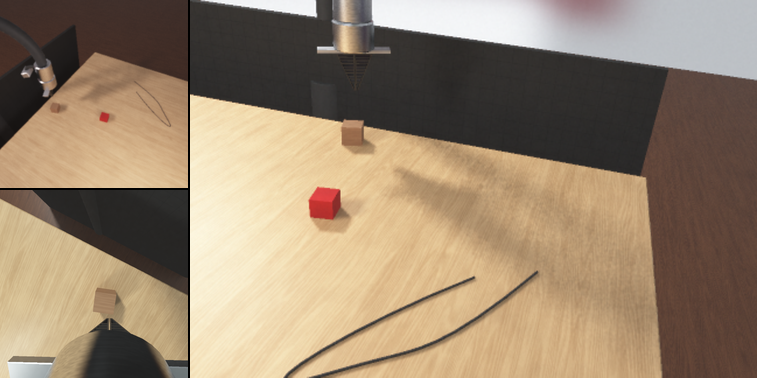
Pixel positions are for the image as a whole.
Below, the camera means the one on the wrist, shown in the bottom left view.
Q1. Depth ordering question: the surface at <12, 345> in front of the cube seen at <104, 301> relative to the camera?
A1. no

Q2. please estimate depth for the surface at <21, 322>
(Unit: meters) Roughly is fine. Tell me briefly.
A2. The depth of the surface at <21, 322> is 0.29 meters.

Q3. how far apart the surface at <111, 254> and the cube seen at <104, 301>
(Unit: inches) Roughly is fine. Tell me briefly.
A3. From the surface at <111, 254> to the cube seen at <104, 301> it is 32 inches.

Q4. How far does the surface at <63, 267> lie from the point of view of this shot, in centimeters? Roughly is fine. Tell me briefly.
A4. In this image, the depth of the surface at <63, 267> is roughly 26 centimeters.

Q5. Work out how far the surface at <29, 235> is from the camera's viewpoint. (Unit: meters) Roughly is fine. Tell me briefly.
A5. The distance between the lens and the surface at <29, 235> is 0.26 meters.

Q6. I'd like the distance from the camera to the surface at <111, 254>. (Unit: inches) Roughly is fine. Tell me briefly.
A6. Along the camera's viewing axis, the surface at <111, 254> is 38 inches out.

